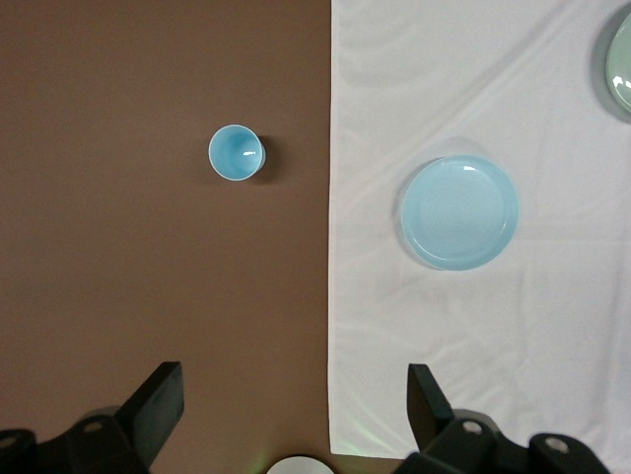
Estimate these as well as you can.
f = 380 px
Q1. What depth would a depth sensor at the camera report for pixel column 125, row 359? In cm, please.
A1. 68.7

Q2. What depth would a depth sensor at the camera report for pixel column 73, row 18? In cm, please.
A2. 59.2

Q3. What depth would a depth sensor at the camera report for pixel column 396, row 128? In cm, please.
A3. 59.9

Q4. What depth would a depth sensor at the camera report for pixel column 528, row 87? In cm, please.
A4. 58.1

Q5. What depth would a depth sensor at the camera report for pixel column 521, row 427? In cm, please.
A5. 67.7

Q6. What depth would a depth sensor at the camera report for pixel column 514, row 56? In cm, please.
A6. 57.5

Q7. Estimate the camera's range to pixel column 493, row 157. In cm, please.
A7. 60.1

